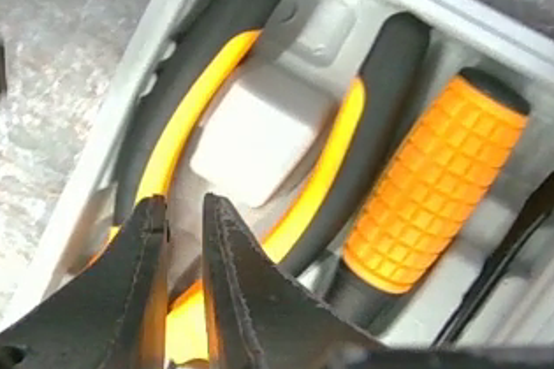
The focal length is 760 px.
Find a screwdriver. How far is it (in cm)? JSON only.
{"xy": [451, 155], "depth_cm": 17.0}
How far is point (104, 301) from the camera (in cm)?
9.1
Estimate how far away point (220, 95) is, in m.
0.19
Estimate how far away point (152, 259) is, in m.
0.11
